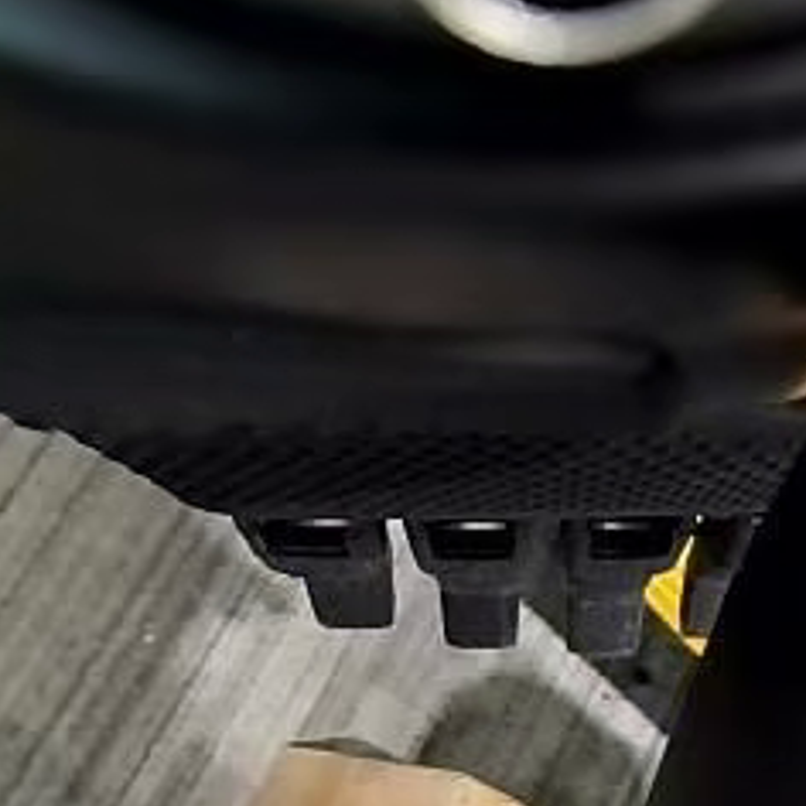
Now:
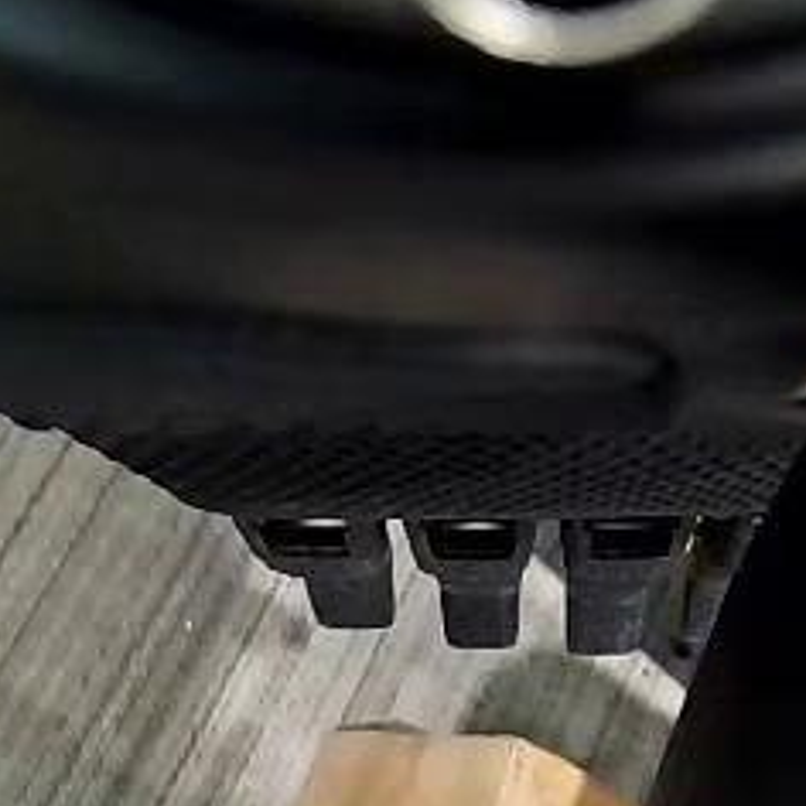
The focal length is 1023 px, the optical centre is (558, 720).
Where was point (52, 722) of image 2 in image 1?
[6, 730]
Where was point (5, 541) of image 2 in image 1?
out of view
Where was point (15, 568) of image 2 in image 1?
out of view
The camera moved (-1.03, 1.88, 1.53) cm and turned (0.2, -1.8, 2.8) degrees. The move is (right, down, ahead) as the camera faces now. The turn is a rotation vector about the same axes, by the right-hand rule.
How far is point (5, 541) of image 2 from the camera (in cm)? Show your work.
Match in image 1: out of view, so can't triangulate
Depth by eye ≈ 47.9 cm
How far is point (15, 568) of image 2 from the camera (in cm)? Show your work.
Match in image 1: out of view, so can't triangulate
Depth by eye ≈ 48.1 cm
